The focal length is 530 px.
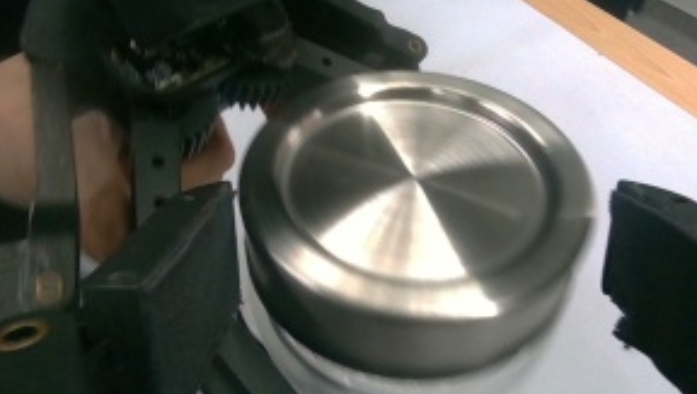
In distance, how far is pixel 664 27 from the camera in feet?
5.275

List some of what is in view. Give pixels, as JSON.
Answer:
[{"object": "lid", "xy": [412, 209]}]

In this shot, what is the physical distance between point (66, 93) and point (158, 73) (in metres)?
0.020

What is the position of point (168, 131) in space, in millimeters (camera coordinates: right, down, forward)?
(-45, -16, 133)

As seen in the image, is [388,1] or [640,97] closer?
[640,97]

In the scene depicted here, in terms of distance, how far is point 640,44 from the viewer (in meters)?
0.525

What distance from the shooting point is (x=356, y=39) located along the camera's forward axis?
0.546 feet

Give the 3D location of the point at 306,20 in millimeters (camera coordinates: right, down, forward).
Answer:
(-13, -55, 162)

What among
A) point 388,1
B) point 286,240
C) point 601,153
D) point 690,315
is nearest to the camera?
point 690,315

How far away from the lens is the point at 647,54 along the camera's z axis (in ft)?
1.686

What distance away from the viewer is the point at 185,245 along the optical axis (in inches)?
2.95

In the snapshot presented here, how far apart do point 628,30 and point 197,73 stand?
1.817 feet

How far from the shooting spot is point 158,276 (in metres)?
0.068

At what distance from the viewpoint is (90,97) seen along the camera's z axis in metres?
0.133

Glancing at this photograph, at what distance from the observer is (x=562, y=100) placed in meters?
0.440

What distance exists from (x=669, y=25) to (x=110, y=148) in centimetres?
191.6

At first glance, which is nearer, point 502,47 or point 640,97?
point 640,97

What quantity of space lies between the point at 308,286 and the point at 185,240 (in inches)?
1.16
